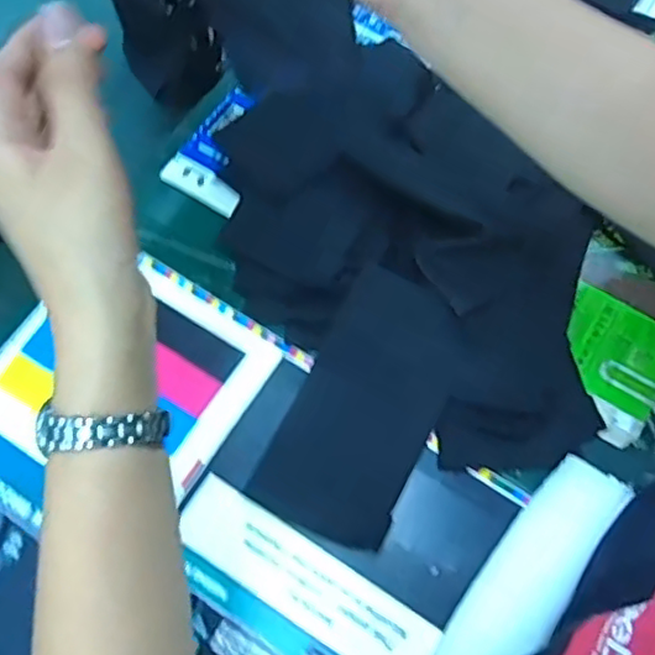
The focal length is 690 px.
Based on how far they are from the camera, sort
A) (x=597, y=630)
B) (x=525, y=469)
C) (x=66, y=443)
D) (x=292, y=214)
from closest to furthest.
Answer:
1. (x=597, y=630)
2. (x=66, y=443)
3. (x=525, y=469)
4. (x=292, y=214)

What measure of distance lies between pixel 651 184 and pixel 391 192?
0.17 metres

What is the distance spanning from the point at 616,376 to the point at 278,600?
25.3 centimetres

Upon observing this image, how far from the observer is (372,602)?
1.287 ft

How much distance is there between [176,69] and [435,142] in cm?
18.3

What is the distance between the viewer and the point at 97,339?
27.7 centimetres

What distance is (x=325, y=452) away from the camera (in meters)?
0.43

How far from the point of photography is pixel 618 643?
0.24 meters

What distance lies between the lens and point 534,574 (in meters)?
0.35

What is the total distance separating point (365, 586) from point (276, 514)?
6.7cm

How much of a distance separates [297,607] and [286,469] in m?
0.08

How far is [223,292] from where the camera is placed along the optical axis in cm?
46.6

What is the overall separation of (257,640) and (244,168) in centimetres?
31.0

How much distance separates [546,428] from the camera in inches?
16.95

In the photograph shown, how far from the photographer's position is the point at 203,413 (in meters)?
0.44

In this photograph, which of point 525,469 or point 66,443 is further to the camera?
point 525,469

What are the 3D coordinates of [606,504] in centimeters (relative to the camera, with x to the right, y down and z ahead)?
(13.4, 8.6, 33.4)

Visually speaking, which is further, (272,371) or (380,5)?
(272,371)

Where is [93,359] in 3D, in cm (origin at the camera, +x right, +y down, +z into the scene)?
(-9.4, 1.3, 27.8)

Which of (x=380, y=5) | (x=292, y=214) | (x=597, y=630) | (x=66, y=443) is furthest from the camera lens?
(x=292, y=214)

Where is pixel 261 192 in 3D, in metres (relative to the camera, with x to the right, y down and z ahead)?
(-0.046, -0.093, 0.480)

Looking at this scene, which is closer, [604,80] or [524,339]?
[604,80]

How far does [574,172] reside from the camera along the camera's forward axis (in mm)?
361
